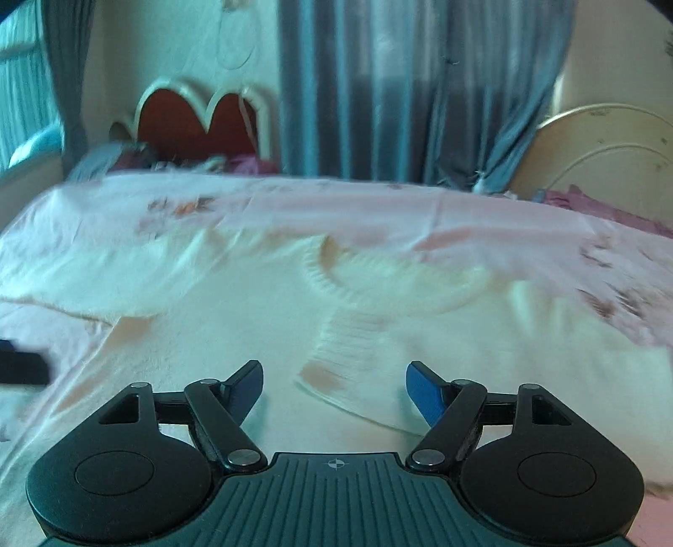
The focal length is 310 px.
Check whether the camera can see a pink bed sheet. Yes.
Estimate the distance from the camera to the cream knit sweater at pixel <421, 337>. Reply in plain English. The camera sees the cream knit sweater at pixel <421, 337> at a depth of 8.3 in.
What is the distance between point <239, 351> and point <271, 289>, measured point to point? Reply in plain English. Point <271, 289> lies at a distance from point <239, 351> of about 2.7 in.
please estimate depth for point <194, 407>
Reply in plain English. Point <194, 407> is at a depth of 3.0 in.
